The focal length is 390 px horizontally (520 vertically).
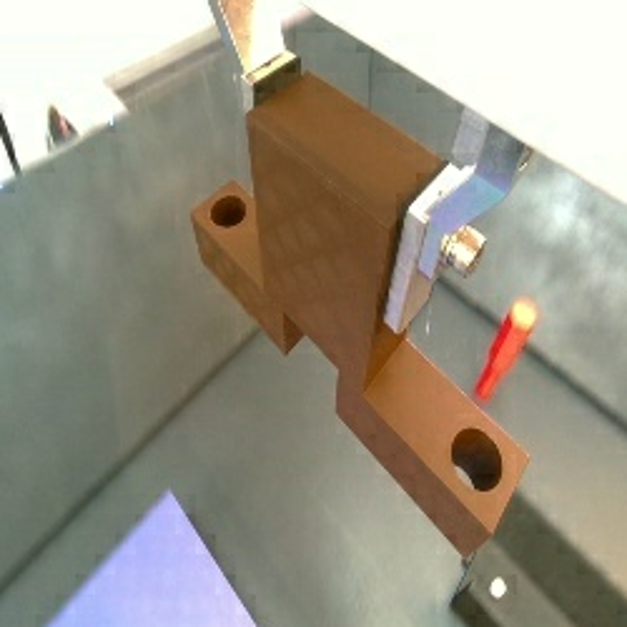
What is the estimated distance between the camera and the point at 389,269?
0.127m

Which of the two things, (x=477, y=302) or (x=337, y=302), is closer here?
(x=337, y=302)

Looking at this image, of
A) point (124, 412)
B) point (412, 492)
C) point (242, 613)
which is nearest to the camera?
point (412, 492)

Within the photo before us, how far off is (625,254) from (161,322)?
0.468m

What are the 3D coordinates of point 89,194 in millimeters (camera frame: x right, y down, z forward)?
(-201, -80, 346)

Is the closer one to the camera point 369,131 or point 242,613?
point 369,131

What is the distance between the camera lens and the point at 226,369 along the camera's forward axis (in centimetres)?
42.4

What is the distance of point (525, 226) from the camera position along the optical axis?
0.446 metres

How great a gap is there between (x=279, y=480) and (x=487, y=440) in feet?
0.781

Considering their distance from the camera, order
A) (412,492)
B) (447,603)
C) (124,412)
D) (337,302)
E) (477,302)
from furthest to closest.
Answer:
(477,302)
(124,412)
(447,603)
(412,492)
(337,302)

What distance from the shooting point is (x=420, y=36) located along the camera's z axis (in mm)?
72

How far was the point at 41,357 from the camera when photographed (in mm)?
326

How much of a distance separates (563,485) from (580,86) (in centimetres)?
39.9

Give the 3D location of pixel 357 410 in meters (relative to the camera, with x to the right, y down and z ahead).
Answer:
(0.021, 0.034, 0.185)

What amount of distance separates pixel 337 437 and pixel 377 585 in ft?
0.346

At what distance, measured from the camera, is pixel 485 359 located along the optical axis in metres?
0.440

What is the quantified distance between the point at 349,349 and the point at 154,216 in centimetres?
28.7

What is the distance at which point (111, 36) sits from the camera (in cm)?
65.3

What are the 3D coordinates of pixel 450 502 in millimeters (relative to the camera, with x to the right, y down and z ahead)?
(56, 58, 160)

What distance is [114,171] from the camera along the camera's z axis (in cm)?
35.8

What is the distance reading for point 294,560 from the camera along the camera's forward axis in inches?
13.16

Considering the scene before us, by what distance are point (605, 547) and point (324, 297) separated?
35.4 centimetres

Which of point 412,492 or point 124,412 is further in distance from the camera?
point 124,412
